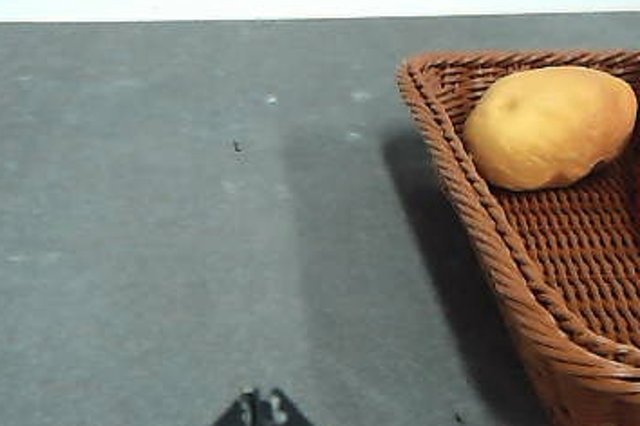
**Compared to 7 inches, is the potato wider?
A. Yes
B. No**
B

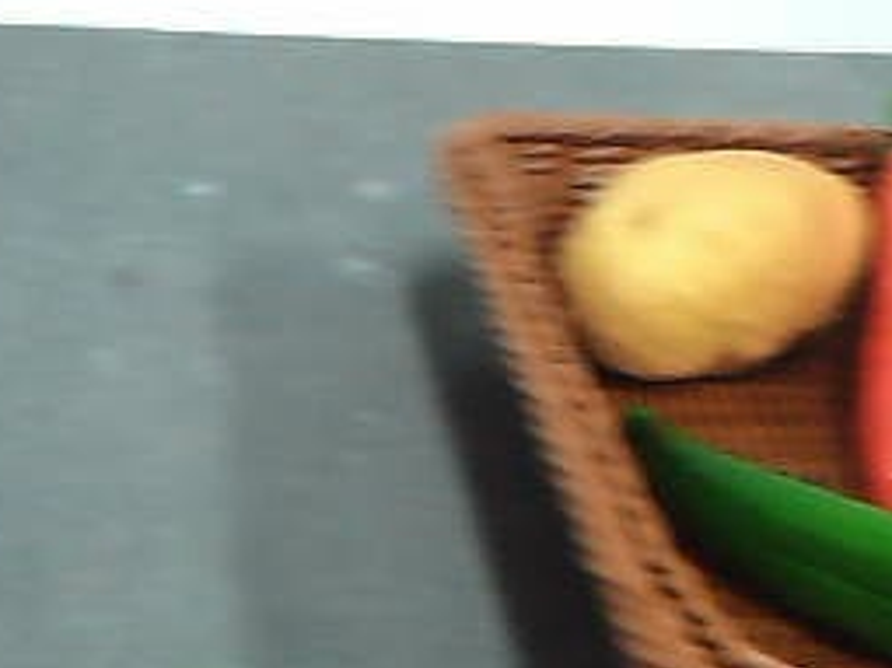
**Compared to 5.8 inches, is the yellow potato wider?
A. No
B. Yes**
A

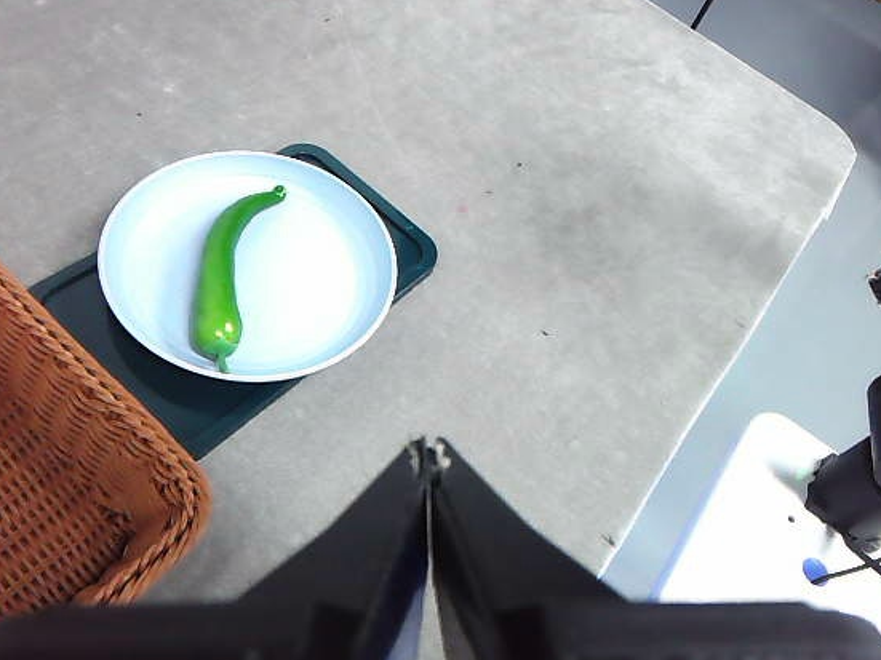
**Compared to 3 inches, is the plate wider?
A. No
B. Yes**
B

